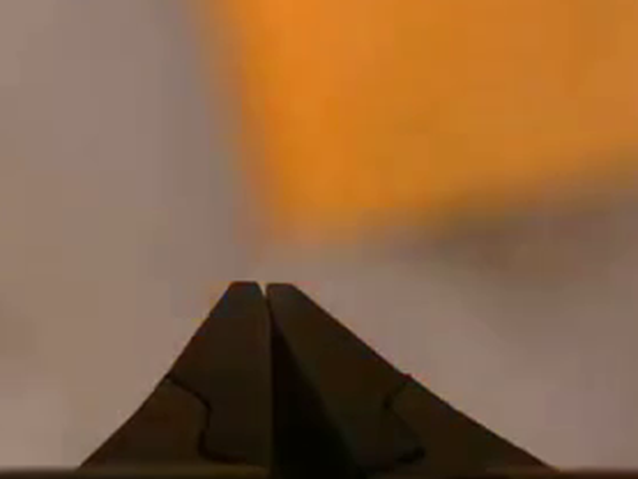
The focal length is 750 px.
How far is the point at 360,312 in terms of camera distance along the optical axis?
0.134m

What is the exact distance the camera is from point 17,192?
0.141m

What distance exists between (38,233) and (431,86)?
0.081 metres

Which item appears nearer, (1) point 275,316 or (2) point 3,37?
(1) point 275,316

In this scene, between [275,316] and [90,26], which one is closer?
[275,316]

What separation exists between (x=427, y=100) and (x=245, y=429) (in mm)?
71

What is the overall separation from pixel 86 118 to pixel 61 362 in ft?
0.174

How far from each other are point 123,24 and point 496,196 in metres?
0.069

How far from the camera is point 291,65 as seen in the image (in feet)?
0.402

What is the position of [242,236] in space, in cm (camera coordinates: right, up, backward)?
(-1.4, 0.1, -13.4)

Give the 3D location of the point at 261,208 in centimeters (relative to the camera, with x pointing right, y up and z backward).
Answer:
(-1.1, 0.6, -13.2)

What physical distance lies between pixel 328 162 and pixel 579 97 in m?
0.039

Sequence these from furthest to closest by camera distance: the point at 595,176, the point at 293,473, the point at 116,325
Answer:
the point at 116,325 → the point at 595,176 → the point at 293,473

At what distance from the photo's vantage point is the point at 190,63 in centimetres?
12.6

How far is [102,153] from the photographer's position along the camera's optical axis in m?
0.135

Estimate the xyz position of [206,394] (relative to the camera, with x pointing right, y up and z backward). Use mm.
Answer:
(-11, -15, -71)

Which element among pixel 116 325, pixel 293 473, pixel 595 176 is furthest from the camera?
pixel 116 325

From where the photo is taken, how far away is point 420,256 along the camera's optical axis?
129 millimetres

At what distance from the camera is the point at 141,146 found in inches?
5.22

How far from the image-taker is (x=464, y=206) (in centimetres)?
12.5

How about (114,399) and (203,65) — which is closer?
(203,65)

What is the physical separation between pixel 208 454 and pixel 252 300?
4.0cm

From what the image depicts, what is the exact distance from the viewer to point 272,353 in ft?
0.276
